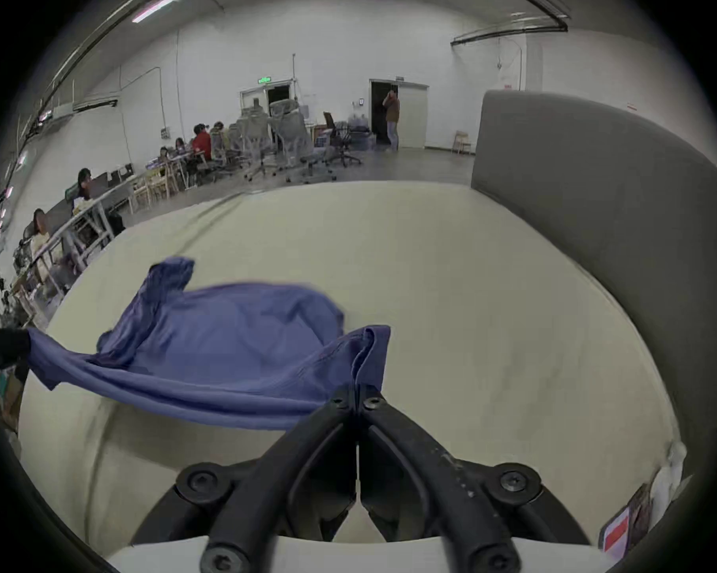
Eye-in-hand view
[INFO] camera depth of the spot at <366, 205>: 681mm
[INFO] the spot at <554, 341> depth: 277mm
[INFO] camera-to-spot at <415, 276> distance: 410mm
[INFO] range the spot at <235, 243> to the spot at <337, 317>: 366mm
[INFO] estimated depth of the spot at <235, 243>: 511mm
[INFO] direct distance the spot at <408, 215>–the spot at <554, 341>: 496mm
